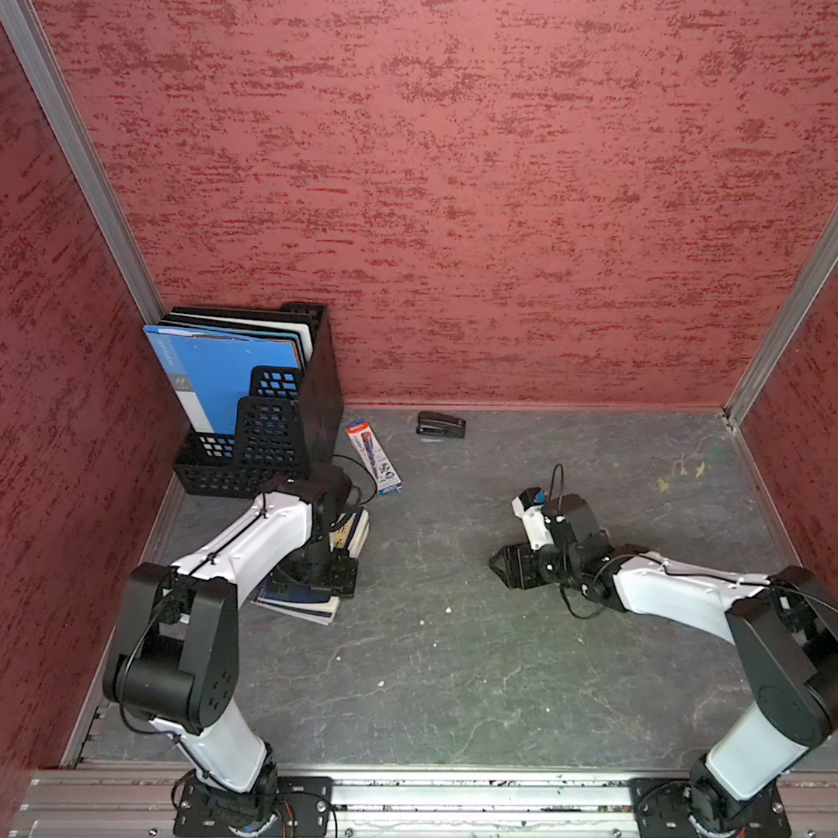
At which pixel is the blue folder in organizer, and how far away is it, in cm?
(210, 373), 94.0 cm
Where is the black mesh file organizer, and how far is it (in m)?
(292, 416), 0.875 m
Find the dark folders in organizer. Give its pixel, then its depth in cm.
(223, 320), 93.4 cm
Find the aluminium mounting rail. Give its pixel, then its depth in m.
(424, 811), 0.768 m
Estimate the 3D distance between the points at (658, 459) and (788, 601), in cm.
64.7
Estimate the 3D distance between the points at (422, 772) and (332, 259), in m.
0.83
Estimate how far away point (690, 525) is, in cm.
105.4
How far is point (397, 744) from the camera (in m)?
0.81
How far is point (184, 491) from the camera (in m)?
1.08
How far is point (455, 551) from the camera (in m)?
1.01
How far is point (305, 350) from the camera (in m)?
0.94
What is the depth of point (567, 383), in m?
1.21
